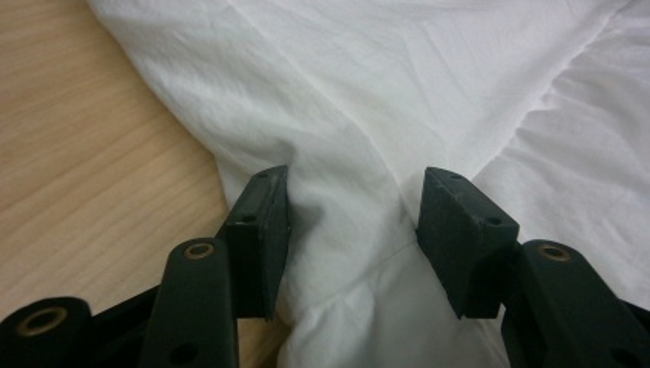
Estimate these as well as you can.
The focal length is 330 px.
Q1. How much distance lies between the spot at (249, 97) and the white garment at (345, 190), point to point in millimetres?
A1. 48 mm

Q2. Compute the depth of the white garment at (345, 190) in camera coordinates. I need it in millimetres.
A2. 101 mm

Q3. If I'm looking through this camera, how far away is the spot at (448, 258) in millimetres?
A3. 83 mm

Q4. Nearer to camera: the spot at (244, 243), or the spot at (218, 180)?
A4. the spot at (244, 243)

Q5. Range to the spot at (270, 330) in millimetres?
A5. 96 mm

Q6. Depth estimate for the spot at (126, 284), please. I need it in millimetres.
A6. 105 mm

